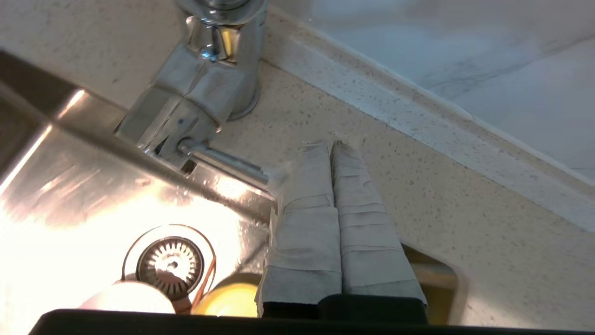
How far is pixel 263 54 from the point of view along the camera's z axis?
25.1 centimetres

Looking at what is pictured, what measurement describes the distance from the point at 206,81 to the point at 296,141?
0.334 ft

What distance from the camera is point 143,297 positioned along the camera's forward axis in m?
0.38

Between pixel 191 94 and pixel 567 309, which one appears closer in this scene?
pixel 191 94

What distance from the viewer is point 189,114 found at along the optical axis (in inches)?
6.44

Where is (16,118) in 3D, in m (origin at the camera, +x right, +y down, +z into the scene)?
(-0.339, -0.060, 0.356)

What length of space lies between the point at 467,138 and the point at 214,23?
0.713 ft

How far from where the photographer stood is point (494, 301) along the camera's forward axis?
0.25 metres

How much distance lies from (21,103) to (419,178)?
1.470 ft

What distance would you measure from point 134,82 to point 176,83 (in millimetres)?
92

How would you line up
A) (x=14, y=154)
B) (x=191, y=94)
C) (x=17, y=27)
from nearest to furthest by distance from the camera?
(x=191, y=94), (x=17, y=27), (x=14, y=154)

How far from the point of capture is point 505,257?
0.27m

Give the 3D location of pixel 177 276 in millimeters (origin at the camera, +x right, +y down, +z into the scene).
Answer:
(-164, 145, 403)

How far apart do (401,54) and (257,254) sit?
0.32 m

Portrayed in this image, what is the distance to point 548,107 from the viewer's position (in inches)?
7.88

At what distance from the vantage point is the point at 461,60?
0.20m

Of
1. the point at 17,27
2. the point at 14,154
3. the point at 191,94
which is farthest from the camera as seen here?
the point at 14,154

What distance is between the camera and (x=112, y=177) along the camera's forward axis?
16.04 inches

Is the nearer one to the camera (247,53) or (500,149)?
(247,53)

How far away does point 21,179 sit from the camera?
1.265 ft

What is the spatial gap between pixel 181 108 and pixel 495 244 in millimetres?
282

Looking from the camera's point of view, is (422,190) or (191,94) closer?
(191,94)

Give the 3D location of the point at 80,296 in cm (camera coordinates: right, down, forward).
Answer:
(-27.6, 16.1, 37.4)
